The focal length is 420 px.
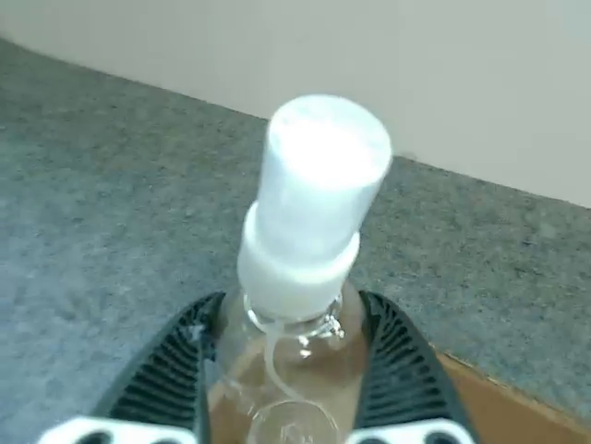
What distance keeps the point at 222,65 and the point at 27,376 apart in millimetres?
251

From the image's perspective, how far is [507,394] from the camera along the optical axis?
0.470 ft

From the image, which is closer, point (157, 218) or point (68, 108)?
point (157, 218)

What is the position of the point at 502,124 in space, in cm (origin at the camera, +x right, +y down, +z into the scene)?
(12.1, -6.0, 25.7)

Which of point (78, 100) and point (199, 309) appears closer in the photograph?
point (199, 309)

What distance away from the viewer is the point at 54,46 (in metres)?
0.43

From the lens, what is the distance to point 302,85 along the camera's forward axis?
12.22 inches

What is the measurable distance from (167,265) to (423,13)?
0.20m

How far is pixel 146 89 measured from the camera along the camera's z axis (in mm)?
384

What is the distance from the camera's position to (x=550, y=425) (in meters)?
0.14

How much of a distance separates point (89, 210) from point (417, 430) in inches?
10.22

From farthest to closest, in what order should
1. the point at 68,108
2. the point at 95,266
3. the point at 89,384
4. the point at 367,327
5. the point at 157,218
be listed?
the point at 68,108, the point at 157,218, the point at 95,266, the point at 89,384, the point at 367,327

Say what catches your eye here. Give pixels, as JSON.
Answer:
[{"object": "clear bottle", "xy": [287, 371]}]

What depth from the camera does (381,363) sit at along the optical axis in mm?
92

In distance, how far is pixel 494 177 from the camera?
0.28 meters

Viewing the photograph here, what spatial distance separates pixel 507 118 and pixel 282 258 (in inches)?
8.65

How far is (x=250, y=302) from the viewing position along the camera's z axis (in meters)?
0.10

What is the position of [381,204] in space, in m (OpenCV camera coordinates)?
(0.049, -0.011, 0.270)
